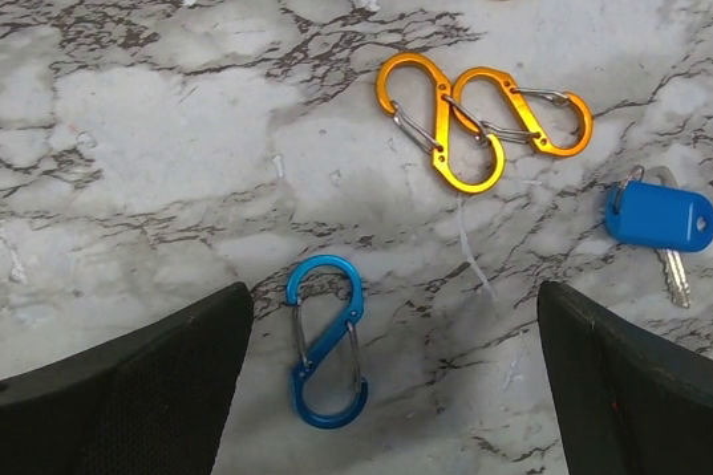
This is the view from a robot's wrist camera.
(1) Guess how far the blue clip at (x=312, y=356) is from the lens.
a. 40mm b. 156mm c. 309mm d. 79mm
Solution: b
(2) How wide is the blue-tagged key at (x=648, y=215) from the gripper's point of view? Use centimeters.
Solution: 2.3cm
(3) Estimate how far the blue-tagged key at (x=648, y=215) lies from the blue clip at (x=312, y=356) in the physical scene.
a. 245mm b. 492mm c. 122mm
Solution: c
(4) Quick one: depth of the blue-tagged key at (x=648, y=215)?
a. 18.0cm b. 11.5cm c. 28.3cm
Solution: a
